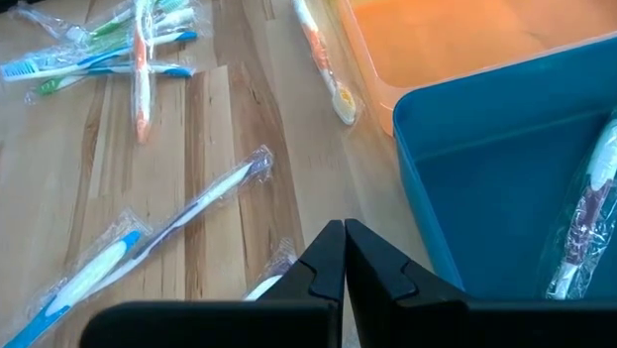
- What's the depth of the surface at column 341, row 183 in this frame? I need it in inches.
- From the viewpoint of this photo, the surface at column 341, row 183 is 9.2 inches away.
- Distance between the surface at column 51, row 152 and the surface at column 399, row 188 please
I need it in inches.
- The distance of the surface at column 51, row 152 from the surface at column 399, row 188 is about 12.4 inches.
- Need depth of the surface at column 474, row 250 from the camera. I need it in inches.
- Relative to the camera, the surface at column 474, row 250 sits at a depth of 7.7 inches.
